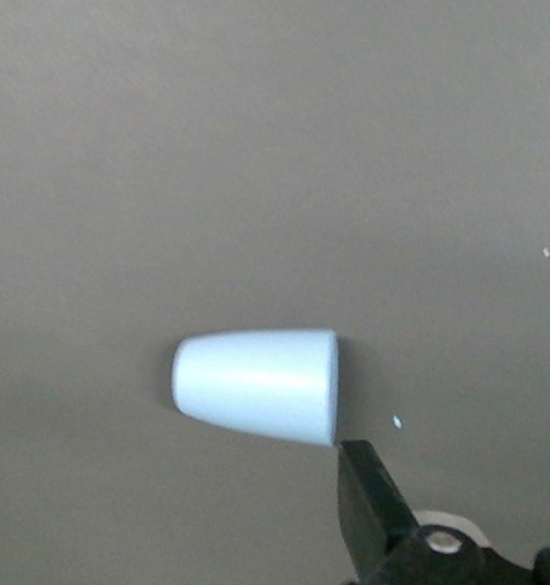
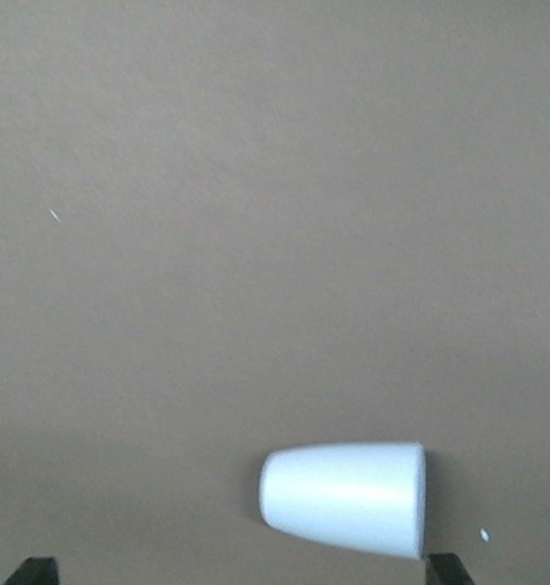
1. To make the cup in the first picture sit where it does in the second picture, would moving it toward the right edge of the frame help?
yes
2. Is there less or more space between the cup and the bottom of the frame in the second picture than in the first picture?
less
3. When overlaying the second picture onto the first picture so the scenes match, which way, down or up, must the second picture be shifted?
up
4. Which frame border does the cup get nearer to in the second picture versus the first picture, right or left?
right
